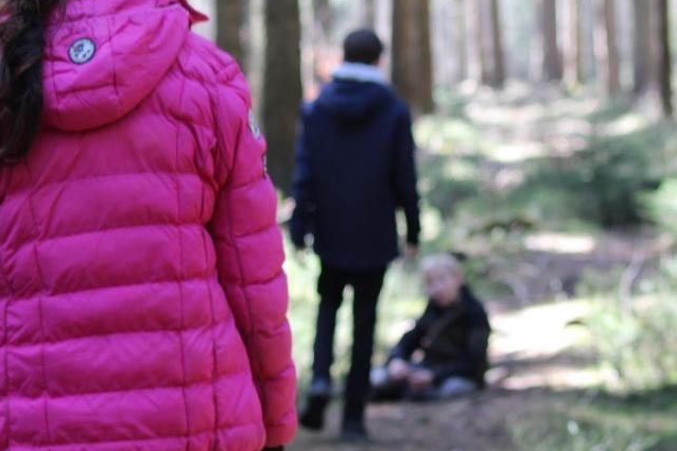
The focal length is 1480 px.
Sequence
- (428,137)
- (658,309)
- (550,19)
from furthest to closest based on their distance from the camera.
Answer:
(550,19)
(428,137)
(658,309)

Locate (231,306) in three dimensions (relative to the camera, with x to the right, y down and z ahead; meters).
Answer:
(-0.19, 0.15, 2.70)

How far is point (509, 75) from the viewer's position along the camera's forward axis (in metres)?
79.6

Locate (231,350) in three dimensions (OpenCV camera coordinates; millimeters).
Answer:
(-188, 221, 2620)

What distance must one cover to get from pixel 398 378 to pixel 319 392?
1352 mm

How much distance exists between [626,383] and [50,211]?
650 cm

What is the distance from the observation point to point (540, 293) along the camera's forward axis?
1240 centimetres

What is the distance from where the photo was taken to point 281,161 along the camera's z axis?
15191mm

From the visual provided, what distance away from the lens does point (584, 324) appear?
10423 mm

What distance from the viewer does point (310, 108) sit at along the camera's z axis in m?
7.81

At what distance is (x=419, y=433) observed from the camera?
8353mm

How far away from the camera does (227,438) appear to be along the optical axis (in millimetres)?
2593

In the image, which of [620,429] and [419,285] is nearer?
[620,429]

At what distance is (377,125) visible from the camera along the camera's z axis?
7.74 m

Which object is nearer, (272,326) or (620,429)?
(272,326)

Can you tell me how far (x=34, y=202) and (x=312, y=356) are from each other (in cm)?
641

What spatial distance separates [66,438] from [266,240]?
0.54 meters

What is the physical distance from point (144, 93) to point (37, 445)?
24.3 inches

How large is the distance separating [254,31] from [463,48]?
39734mm

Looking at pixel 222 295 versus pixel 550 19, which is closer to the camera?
pixel 222 295

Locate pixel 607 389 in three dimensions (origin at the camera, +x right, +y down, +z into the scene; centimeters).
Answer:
(157, 96, 854)

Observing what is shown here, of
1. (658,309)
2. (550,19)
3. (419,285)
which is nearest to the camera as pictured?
(658,309)

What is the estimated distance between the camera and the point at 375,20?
3703 centimetres
